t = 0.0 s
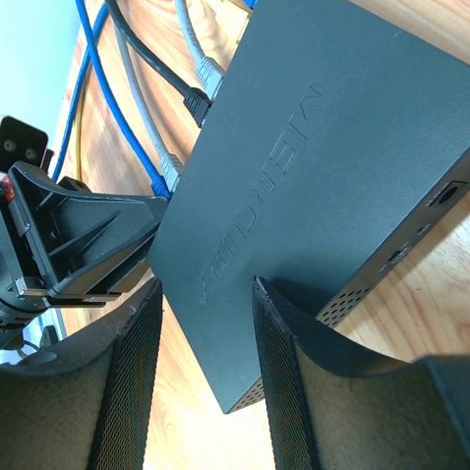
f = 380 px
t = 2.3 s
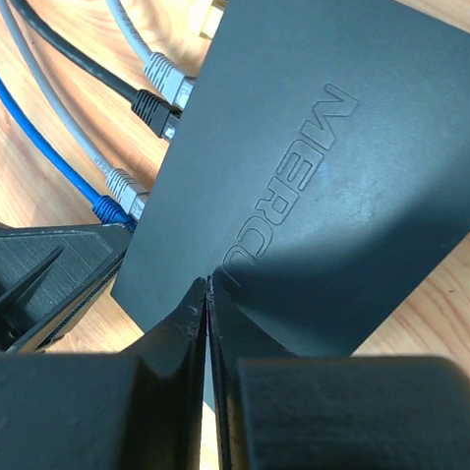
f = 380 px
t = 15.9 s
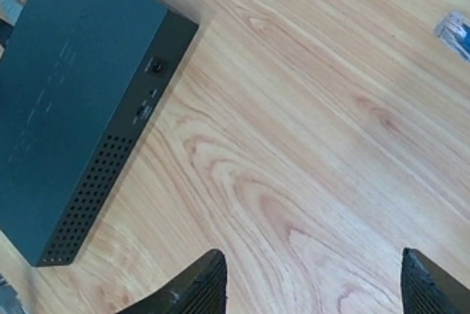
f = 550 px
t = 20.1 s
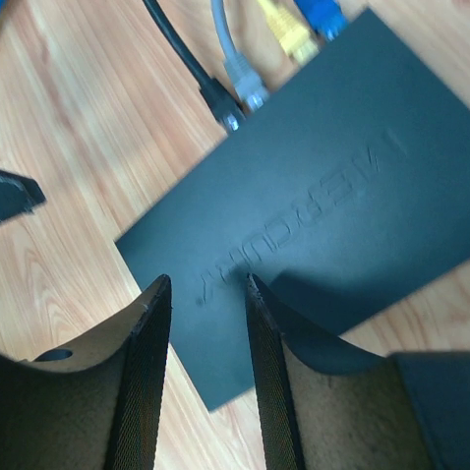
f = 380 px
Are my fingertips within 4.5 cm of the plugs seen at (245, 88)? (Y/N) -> N
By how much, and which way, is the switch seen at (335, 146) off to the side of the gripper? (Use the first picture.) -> right by 4.0 cm
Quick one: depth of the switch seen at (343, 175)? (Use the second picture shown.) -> around 11.1 cm
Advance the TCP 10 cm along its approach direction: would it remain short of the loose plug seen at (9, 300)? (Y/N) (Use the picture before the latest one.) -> N
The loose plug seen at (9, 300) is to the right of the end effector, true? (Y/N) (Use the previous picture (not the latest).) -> N
